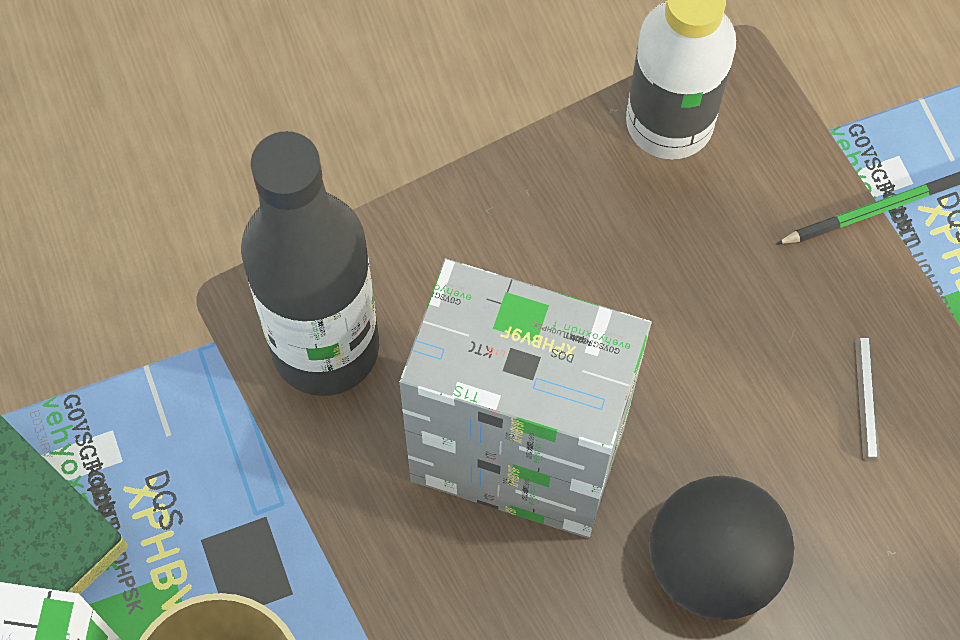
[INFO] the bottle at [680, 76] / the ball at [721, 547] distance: 0.8 feet
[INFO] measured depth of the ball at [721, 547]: 3.0 feet
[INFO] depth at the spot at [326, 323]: 3.0 feet
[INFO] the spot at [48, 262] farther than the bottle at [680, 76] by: 3.5 feet
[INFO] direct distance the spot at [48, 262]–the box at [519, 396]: 4.3 feet
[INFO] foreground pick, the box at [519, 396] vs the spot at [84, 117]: the box at [519, 396]
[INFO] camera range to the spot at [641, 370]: 3.3 feet
